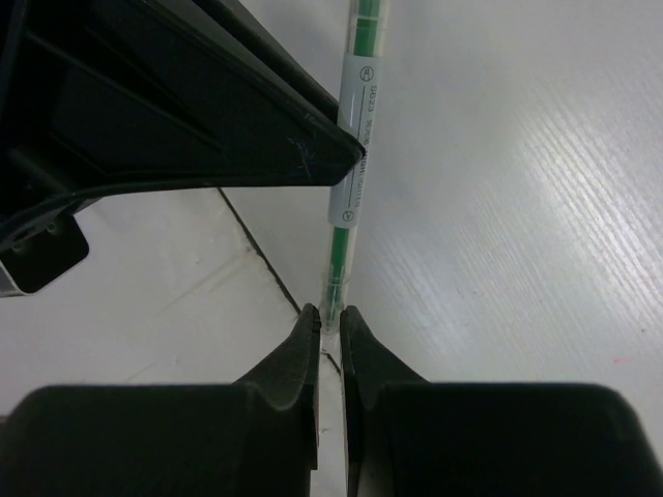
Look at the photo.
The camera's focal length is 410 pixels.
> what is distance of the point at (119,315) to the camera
About 401 mm
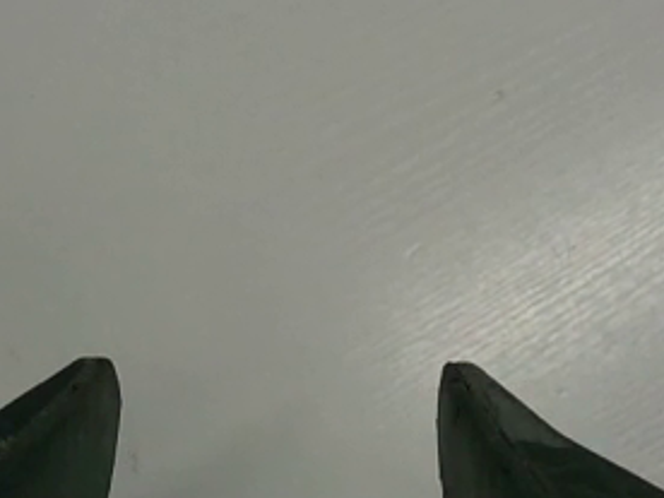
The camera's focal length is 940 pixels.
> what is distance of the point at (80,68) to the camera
About 325 mm
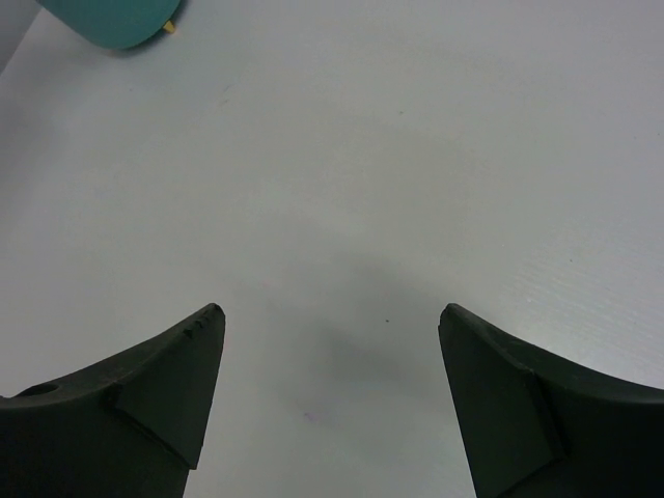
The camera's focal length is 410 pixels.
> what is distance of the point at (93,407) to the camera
About 69 mm
